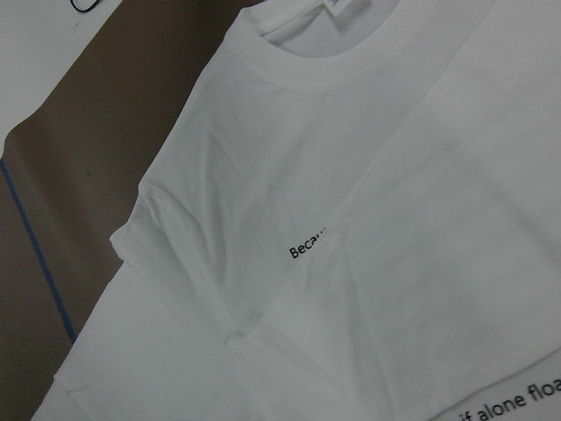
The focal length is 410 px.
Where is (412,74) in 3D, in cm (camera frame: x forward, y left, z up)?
(28.9, -9.3, 9.6)

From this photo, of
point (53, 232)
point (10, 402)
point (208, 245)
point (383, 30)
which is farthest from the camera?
point (10, 402)

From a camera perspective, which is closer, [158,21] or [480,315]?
[480,315]

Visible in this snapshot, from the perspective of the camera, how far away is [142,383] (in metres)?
0.402

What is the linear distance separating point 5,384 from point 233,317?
0.364 meters

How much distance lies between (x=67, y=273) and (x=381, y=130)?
0.374m

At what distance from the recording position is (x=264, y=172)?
0.342 meters

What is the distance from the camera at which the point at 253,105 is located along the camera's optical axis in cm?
34.7

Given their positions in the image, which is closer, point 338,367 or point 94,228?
point 338,367

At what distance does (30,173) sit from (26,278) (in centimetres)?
12.7

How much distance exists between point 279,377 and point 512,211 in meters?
0.215

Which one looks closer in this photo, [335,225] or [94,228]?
[335,225]

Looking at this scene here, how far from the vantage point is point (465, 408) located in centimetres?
26.8

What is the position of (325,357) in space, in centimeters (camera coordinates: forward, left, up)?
(31.4, -3.4, -11.5)

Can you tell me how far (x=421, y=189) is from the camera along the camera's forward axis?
284mm

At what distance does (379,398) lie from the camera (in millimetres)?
293

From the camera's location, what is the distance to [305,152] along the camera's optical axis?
12.81 inches

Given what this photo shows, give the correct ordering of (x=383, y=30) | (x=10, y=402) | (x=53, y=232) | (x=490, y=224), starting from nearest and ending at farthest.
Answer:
(x=490, y=224) → (x=383, y=30) → (x=53, y=232) → (x=10, y=402)

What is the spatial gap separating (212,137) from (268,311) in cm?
16.2

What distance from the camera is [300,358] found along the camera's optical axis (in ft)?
1.062

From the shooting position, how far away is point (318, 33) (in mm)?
321

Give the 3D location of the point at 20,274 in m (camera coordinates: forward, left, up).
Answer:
(0.494, 0.319, -0.080)

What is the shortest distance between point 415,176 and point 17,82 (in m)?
0.690
